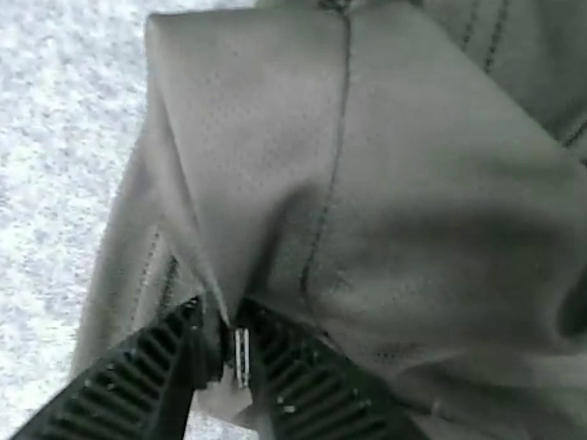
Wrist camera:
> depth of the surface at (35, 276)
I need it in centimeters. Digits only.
15
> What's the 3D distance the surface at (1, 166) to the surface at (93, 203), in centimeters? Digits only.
2
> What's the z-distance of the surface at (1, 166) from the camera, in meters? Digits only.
0.14
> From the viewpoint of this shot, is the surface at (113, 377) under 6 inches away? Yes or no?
Yes
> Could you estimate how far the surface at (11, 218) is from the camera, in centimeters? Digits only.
14
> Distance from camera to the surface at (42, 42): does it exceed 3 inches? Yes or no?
Yes
